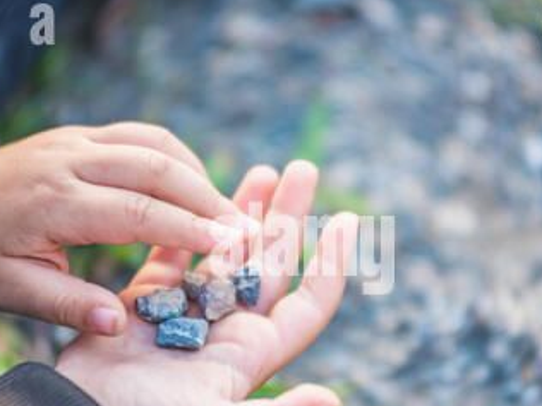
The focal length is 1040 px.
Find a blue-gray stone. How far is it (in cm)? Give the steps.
Position in the image: (182, 333)
Edge pixels: (156, 336), (208, 329)
Span in the image = √((208 − 156)² + (336 − 329)²) = 52 px
Physical span ≈ 1.8 cm
Distance = focal length × physical span ÷ span in the image = 1040 × 1.8 ÷ 52 = 36.0 cm
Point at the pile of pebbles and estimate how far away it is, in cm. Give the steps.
Position in the image: (208, 302)
Edge pixels: (143, 319), (259, 278)
Span in the image = √((259 − 143)² + (319 − 278)²) = 123 px
Physical span ≈ 4.5 cm
Distance = focal length × physical span ÷ span in the image = 1040 × 4.5 ÷ 123 = 38.0 cm
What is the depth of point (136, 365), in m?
0.353
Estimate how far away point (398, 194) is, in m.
0.553
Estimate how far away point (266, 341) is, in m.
0.362
